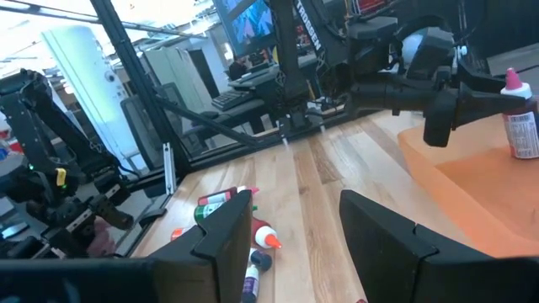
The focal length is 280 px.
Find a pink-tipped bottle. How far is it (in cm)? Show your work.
Position in the image: (520, 119)
Opposite edges: (516, 73), (525, 158)
Span in pixels = sqrt((525 - 516)**2 + (158 - 73)**2) = 85 px
Actual span ~ 10.9 cm
Depth = focal length * actual span / span in pixels = 280 * 10.9 / 85 = 35.9 cm
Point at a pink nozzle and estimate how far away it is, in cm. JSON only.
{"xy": [514, 83], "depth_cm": 34.1}
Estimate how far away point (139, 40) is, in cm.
421.5
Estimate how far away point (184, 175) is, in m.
0.797
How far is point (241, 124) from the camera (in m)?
1.121
